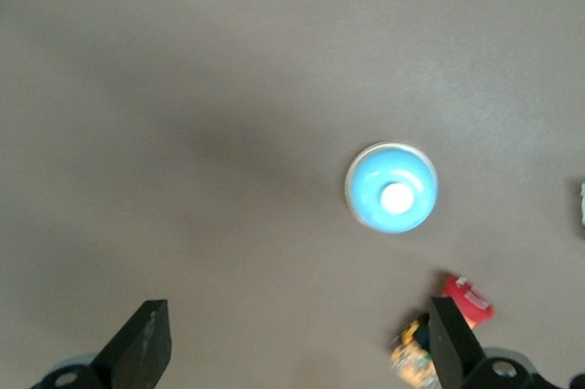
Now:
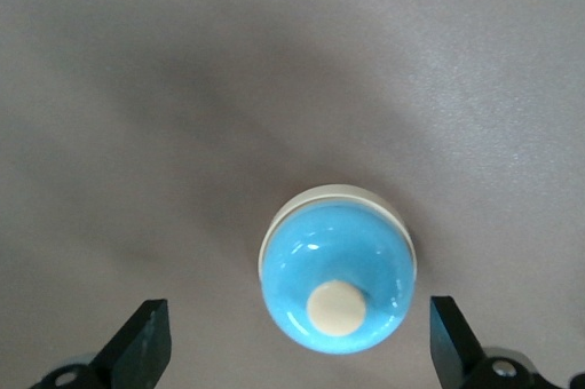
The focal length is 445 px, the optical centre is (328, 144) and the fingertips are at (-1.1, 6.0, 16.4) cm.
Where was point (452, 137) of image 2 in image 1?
[446, 106]
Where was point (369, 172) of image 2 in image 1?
[402, 132]
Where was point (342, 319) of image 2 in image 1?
[400, 202]
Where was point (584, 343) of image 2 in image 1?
[541, 219]
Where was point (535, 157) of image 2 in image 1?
[494, 111]
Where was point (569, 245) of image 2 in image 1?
[522, 160]
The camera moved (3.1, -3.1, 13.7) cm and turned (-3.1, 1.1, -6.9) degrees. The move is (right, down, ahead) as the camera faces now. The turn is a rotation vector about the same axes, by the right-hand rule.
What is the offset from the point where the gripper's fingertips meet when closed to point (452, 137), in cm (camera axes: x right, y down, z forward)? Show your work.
Match in image 1: (446, 106)
Lens distortion: small
Without the rotation = (446, 106) rotated by (3.1, -1.1, 6.9) degrees = (443, 96)
Shift in y = 96 - 137 = -41 px
Pixels from centre = 96 - 144 = -48 px
Depth = (focal length * move down - pixels from centre * move ahead) / shift = (445 * (-3.1) - (-48) * 13.7) / (-41) = (-1379.5 - (-657.6)) / (-41) = -721.9 / (-41) = 17.6 cm
Right of the camera = (x - centre x) * depth / focal length = (452 - 328) * 17.6 / 445 = 4.9 cm
Down from the camera = (y - centre y) * depth / focal length = (137 - 144) * 17.6 / 445 = -0.3 cm
From the fingertips = (right, down, depth) - fingertips = (4.9, -0.3, 17.6) - (-1.1, 6.0, 16.4) = (6.0, -6.3, 1.2) cm
Between the fingers? no
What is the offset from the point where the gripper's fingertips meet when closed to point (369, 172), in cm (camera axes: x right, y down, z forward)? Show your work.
Match in image 1: (402, 132)
Lens distortion: small
Without the rotation = (402, 132) rotated by (3.1, -1.1, 6.9) degrees = (396, 116)
Shift in y = 116 - 172 = -56 px
Pixels from centre = 116 - 144 = -28 px
Depth = (focal length * move down - pixels from centre * move ahead) / shift = (445 * (-3.1) - (-28) * 13.7) / (-56) = (-1379.5 - (-383.6)) / (-56) = -995.9 / (-56) = 17.8 cm
Right of the camera = (x - centre x) * depth / focal length = (369 - 328) * 17.8 / 445 = 1.6 cm
Down from the camera = (y - centre y) * depth / focal length = (172 - 144) * 17.8 / 445 = 1.1 cm
From the fingertips = (right, down, depth) - fingertips = (1.6, 1.1, 17.8) - (-1.1, 6.0, 16.4) = (2.7, -4.9, 1.4) cm
Between the fingers? no
